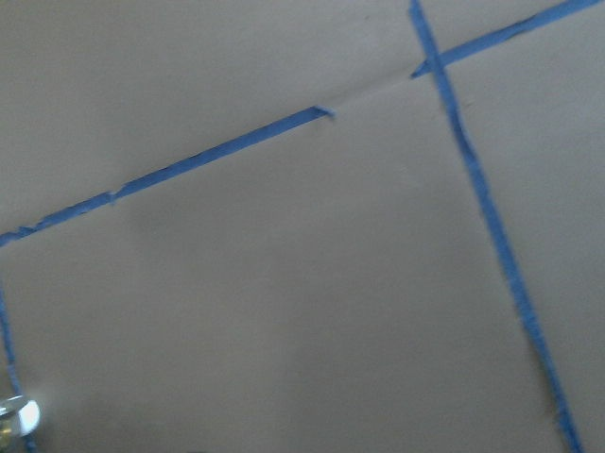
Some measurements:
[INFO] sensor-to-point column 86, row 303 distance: 337 mm
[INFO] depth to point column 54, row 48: 364 mm
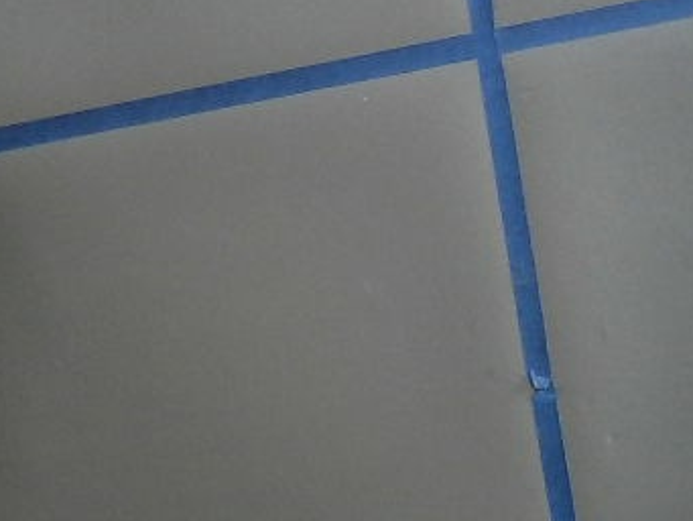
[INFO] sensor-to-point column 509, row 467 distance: 370 mm
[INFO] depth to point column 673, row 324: 359 mm
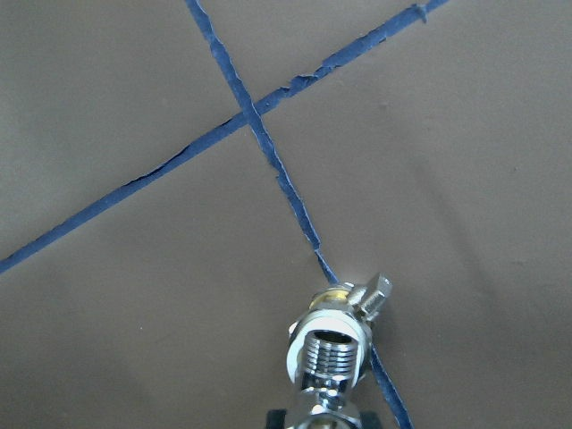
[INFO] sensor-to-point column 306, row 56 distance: 278 mm
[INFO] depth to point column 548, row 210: 246 mm
